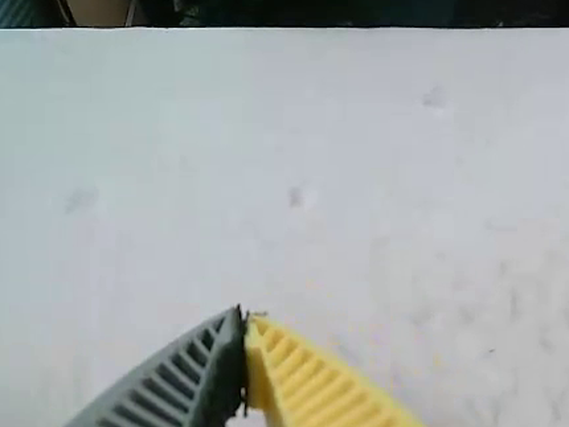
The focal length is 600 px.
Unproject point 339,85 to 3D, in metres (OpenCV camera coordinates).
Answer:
(0.041, -0.096, 0.445)

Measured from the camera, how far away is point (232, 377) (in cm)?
11.0

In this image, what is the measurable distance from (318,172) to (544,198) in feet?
0.448

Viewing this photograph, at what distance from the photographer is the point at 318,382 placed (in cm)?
9.6

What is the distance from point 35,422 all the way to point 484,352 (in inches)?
8.26

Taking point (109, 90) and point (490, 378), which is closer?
point (490, 378)

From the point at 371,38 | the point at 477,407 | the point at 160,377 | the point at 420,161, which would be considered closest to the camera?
the point at 160,377

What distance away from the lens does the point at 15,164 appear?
39.2 cm

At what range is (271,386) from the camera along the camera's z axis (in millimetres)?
99

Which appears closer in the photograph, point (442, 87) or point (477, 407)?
point (477, 407)

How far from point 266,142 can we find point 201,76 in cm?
9.7

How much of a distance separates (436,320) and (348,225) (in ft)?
0.250

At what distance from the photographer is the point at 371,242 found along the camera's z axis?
0.337m

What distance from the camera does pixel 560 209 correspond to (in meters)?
0.351

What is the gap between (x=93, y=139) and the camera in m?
0.408

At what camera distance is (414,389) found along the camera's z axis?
27.6cm

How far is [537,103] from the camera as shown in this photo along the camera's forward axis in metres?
0.422

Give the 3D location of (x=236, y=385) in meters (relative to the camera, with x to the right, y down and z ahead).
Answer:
(-0.009, 0.032, 0.111)

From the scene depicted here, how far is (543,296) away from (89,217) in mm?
257

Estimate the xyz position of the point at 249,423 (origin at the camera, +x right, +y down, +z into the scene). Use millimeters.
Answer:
(-15, 93, 266)

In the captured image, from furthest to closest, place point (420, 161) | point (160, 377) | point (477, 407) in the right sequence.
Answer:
point (420, 161) > point (477, 407) > point (160, 377)

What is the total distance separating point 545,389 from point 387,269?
0.095 metres
